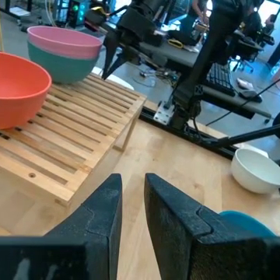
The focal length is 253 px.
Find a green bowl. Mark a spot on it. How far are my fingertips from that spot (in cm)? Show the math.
Where the fingertips would meet: pixel (134, 186), depth ≈ 11.0 cm
Green bowl: pixel (64, 68), depth ≈ 48.4 cm
Ahead = object depth - fingertip depth = 48.4 - 11.0 = 37.4 cm
Right of the fingertips ≈ -10.0 cm
Down from the fingertips ≈ -16.1 cm
Distance = √(ahead² + right² + down²) = √(37.4² + (-10.0)² + (-16.1)²) = 41.9 cm
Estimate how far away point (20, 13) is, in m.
4.248
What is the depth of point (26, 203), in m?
0.470
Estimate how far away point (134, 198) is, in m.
0.564
